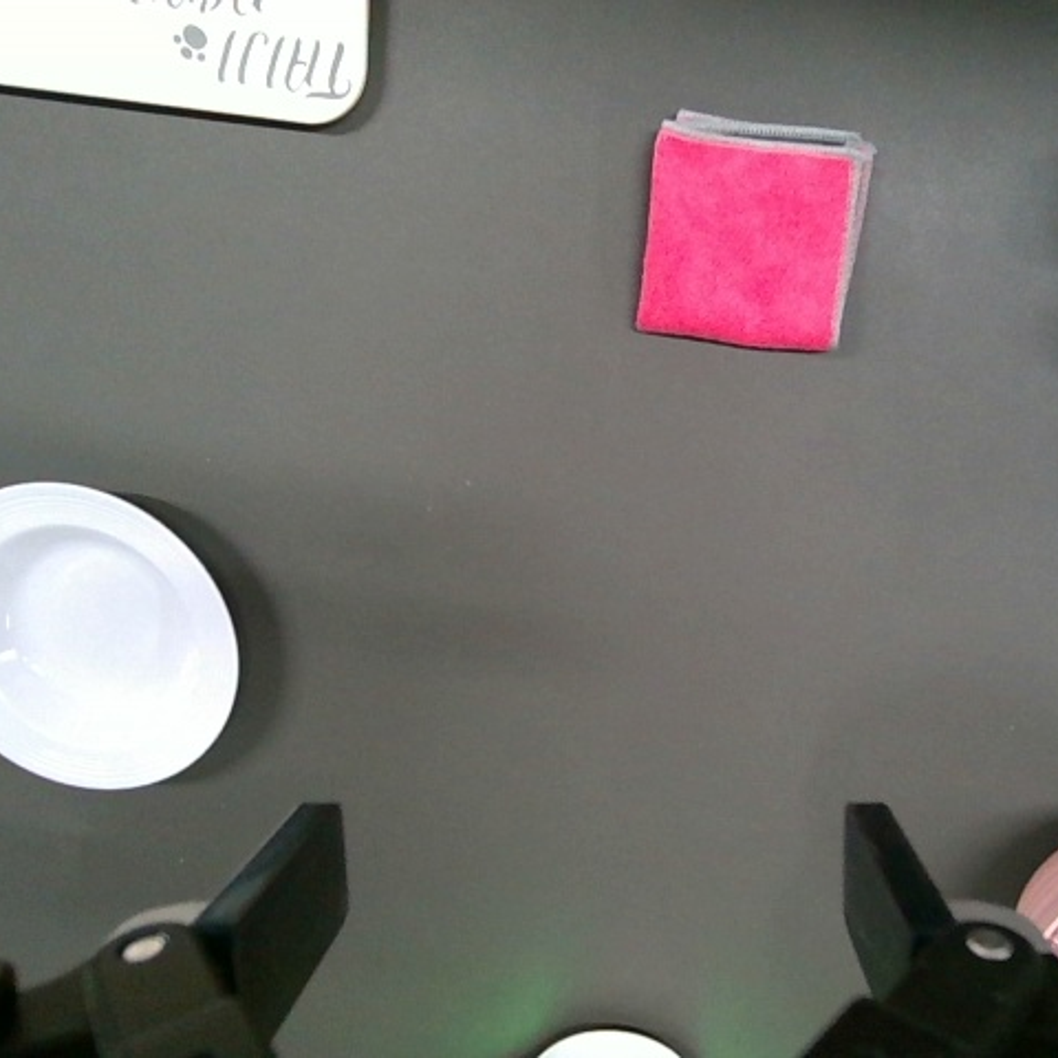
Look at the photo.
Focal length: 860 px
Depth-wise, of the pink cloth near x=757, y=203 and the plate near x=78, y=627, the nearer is the pink cloth.
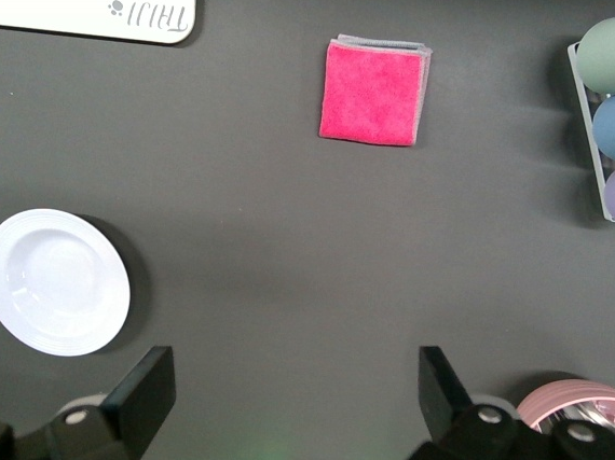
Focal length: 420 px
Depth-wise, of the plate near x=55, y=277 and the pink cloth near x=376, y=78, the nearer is the pink cloth.
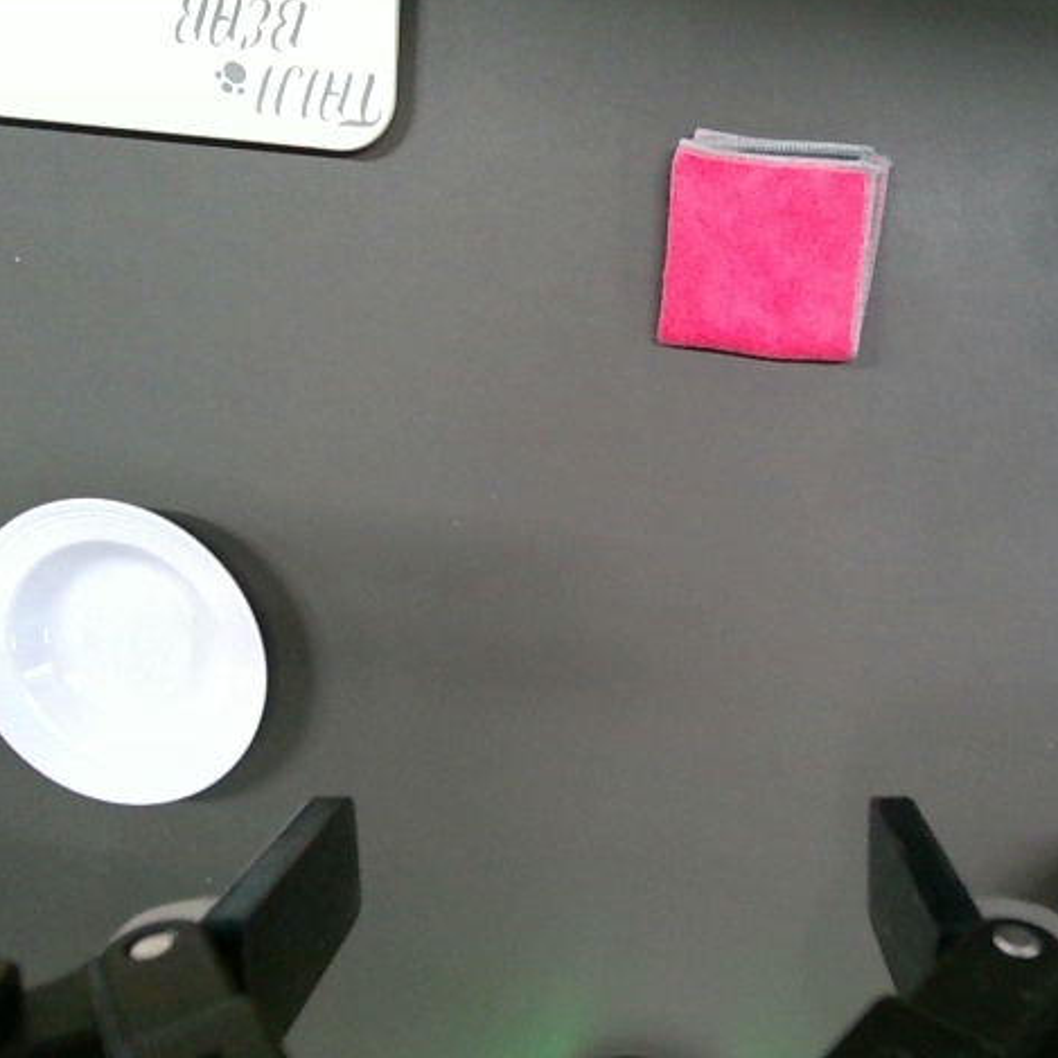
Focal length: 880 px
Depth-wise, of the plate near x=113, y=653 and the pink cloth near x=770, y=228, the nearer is the pink cloth.
